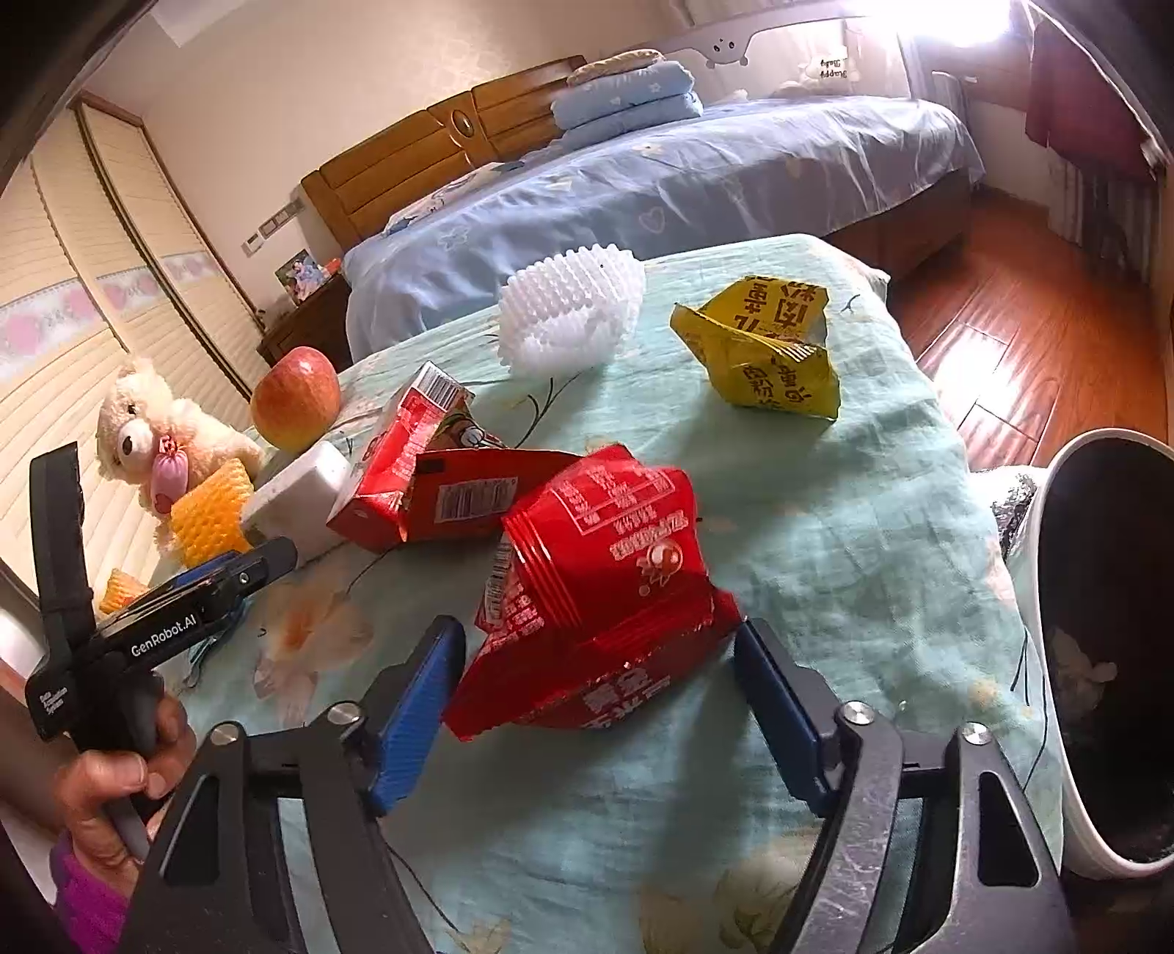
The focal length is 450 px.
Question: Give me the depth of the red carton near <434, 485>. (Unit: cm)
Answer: 13.5 cm

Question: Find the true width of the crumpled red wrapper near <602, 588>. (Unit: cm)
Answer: 6.6 cm

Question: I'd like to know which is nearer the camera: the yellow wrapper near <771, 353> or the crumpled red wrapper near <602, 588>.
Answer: The crumpled red wrapper

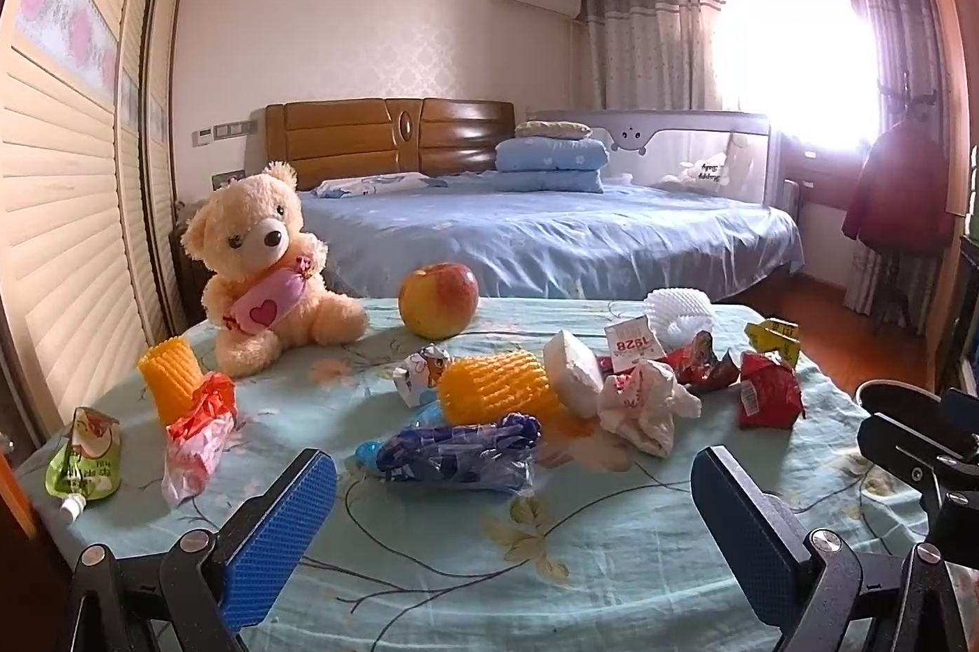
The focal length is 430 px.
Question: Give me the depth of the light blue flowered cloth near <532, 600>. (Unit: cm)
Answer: 19.0 cm

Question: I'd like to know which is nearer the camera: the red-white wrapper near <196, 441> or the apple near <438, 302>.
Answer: The red-white wrapper

